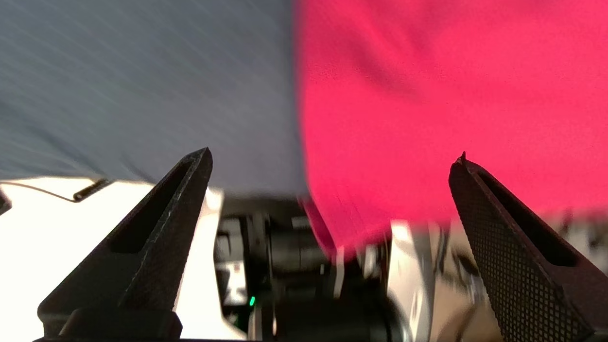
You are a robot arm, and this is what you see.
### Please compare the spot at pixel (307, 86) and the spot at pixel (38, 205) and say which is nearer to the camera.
the spot at pixel (307, 86)

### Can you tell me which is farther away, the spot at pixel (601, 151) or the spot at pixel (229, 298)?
the spot at pixel (229, 298)

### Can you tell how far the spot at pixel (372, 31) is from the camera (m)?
0.137 m

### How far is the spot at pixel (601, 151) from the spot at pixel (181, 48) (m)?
0.237 m

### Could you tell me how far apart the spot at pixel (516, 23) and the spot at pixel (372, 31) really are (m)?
0.073 m

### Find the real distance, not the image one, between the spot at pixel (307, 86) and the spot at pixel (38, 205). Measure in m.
0.831 m

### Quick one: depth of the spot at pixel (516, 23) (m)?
0.149 m

